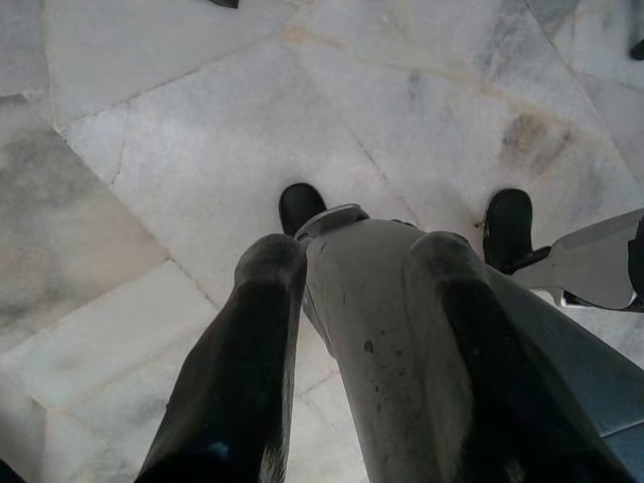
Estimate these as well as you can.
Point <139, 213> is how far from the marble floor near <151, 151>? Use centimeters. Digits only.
8.8
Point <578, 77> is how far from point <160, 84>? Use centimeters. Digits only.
59.4
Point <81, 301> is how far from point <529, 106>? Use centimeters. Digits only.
71.2
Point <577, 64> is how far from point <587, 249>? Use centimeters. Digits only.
35.1
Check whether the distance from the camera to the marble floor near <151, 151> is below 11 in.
no
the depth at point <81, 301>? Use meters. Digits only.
0.589
